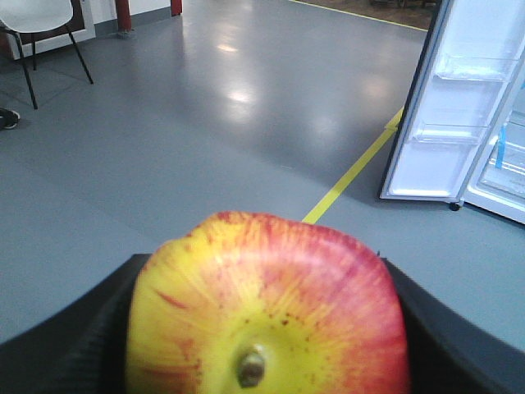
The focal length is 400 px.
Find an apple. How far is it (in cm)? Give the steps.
Location: (259, 303)
Edges: (132, 302), (398, 302)
Apparent size = 398 - 132 = 266 px
Real size ≈ 5.8 cm
Depth = focal length · real size / apparent size = 400 · 5.8 / 266 = 8.7 cm
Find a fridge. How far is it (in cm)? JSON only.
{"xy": [458, 152], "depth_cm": 173.6}
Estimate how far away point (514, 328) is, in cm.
142.1
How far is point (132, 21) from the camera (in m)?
3.676
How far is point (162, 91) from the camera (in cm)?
277.9
